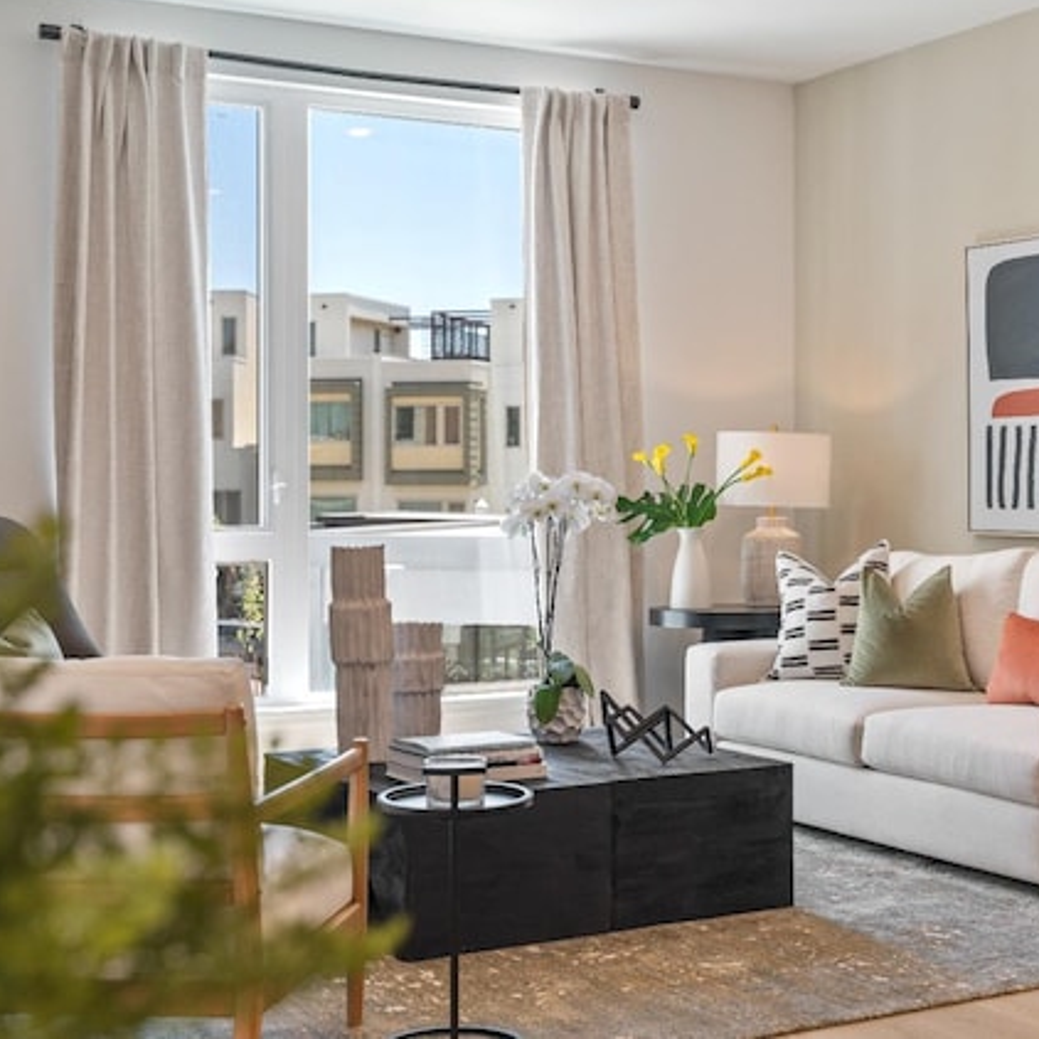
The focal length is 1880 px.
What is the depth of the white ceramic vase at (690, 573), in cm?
669.1
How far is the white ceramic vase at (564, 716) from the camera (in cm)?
497.7
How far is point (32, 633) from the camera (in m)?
4.438
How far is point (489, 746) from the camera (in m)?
4.402
